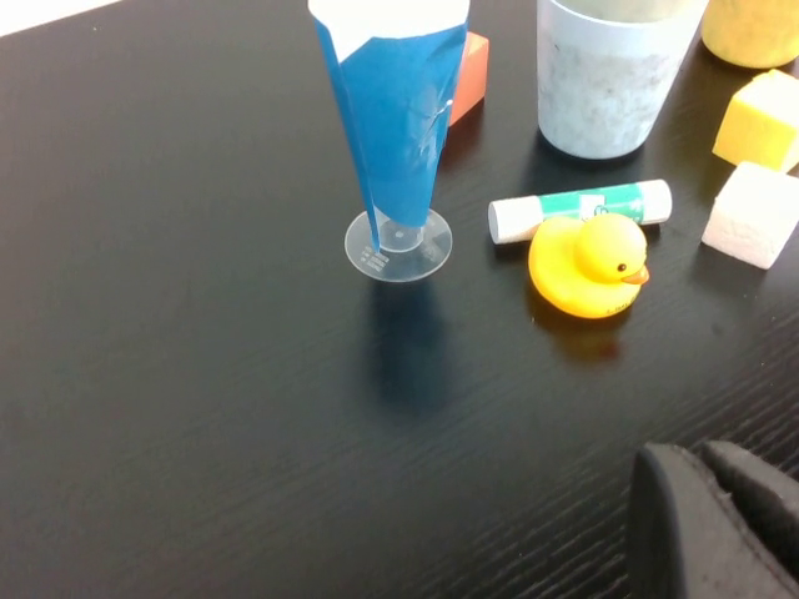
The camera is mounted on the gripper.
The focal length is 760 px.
would the yellow rubber duck be more than 30 millimeters across yes
Which is the closer of the two, the white block at pixel (755, 209) or the yellow cup? white block
At what distance from the camera does the yellow rubber duck appear? Use mm. Number only. 326
In the actual world, the white block at pixel (755, 209) is how far from the yellow cup at pixel (753, 34)? Use mm. Number only. 156
